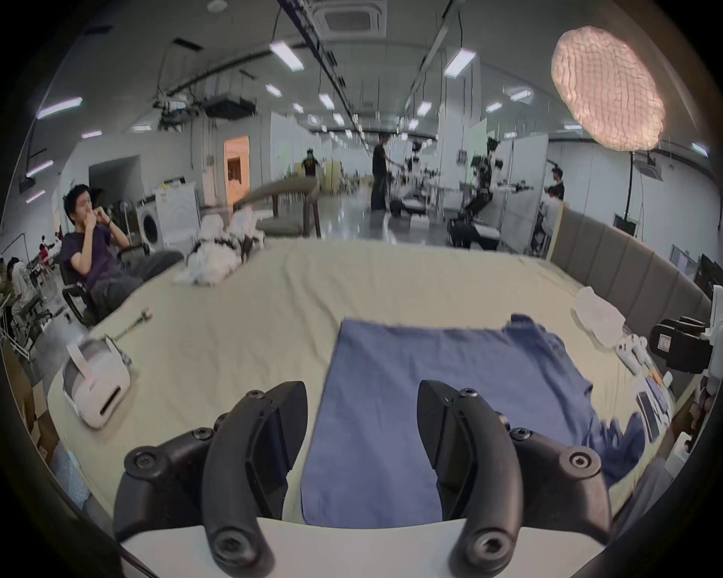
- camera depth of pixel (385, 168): 386 cm
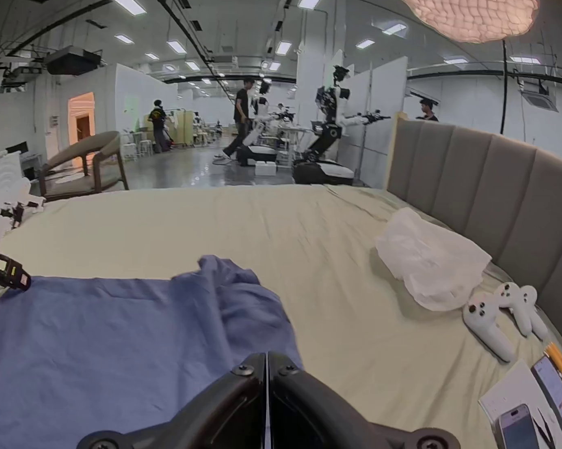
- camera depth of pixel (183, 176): 347 cm
